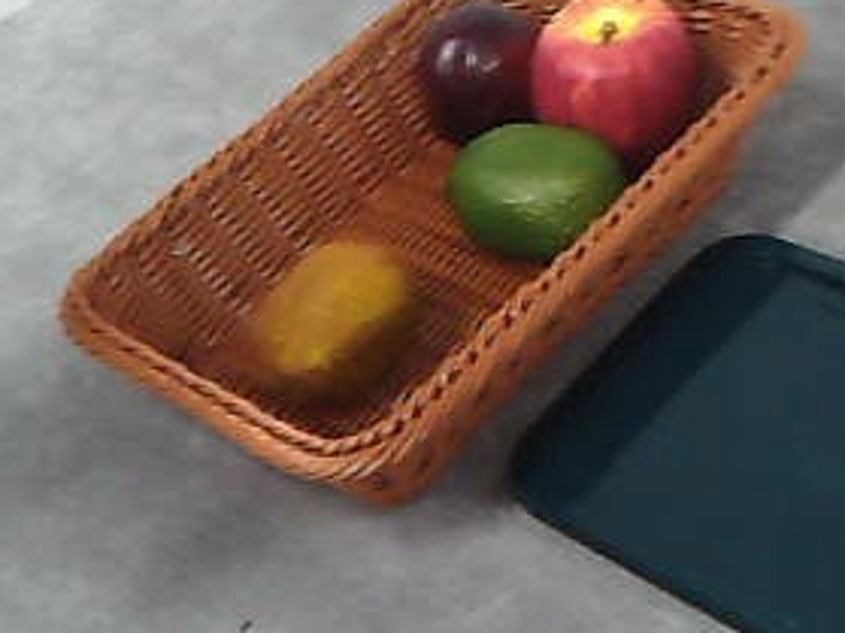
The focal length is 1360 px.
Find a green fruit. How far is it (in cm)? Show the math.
Pixel: (534, 186)
Edge pixels: (474, 234), (583, 133)
Size in the image = sqrt((583 - 474)**2 + (234 - 133)**2) = 149 px
True size ~ 5.9 cm
Distance from the camera = focal length * true size / size in the image = 1360 * 5.9 / 149 = 53.9 cm
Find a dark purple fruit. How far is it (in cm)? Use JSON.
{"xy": [473, 65], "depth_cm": 59.1}
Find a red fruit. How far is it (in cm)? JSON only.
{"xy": [613, 71], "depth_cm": 55.0}
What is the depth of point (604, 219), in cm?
50.8
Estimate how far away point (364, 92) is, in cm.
62.1
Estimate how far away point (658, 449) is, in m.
0.508
